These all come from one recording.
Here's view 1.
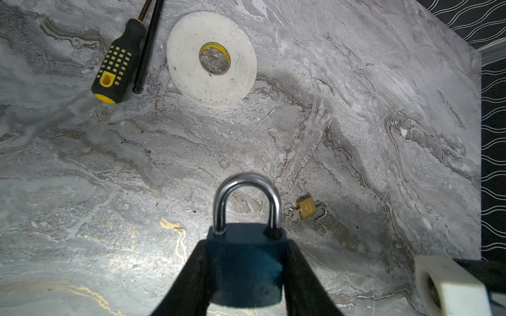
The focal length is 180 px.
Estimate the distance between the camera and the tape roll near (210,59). Its depth is about 23.6 cm.
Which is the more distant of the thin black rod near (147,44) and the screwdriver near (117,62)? That's the thin black rod.
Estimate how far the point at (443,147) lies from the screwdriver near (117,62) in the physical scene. That's roughly 62.2 cm.
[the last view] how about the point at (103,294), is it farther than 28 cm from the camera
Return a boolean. False
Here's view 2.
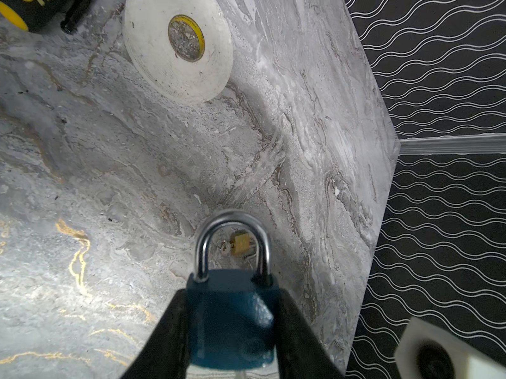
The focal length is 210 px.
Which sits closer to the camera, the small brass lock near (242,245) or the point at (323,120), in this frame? The small brass lock near (242,245), by the look of it.
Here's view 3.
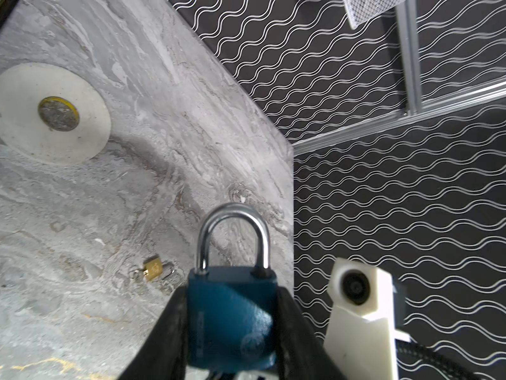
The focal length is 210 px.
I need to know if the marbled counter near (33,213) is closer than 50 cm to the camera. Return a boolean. True
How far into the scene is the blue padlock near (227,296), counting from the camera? Depth: 8.4 cm.
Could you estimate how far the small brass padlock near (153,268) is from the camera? Somewhere near 31.4 cm.
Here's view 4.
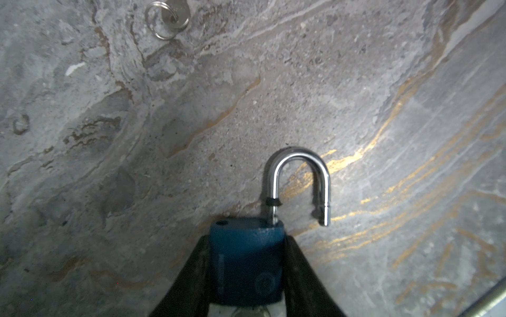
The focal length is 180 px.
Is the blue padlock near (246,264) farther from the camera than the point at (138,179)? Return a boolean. False
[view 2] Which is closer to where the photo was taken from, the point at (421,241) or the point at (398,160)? The point at (421,241) is closest.
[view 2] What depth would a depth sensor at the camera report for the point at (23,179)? Close to 14.2 cm.
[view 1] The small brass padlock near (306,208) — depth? Around 27.1 cm.
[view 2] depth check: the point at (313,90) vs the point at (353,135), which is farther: The point at (353,135) is the more distant one.
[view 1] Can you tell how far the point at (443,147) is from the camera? It's about 42.3 cm away.
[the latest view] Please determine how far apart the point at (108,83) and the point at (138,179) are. I'd say 5.7 cm.
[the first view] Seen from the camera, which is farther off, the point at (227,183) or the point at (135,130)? I'd go with the point at (135,130).
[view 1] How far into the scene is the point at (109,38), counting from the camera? Maybe 19.6 cm.
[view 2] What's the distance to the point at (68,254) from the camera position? 16.6 cm, roughly.
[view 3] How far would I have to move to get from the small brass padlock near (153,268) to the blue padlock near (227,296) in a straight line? The distance is about 27.8 cm.
